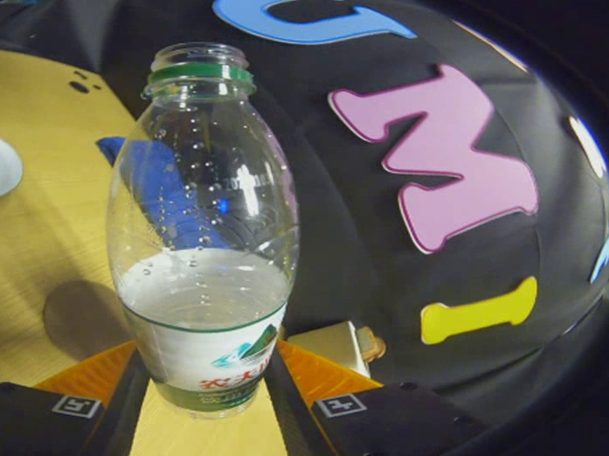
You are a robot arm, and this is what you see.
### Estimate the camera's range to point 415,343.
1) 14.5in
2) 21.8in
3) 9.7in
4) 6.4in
2

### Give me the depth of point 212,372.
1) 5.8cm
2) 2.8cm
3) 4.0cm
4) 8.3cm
4

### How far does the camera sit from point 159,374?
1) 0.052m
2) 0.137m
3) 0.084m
3

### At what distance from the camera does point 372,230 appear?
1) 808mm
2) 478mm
2

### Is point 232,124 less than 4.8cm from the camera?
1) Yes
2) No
2

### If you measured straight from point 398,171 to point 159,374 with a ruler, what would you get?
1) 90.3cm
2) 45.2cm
2

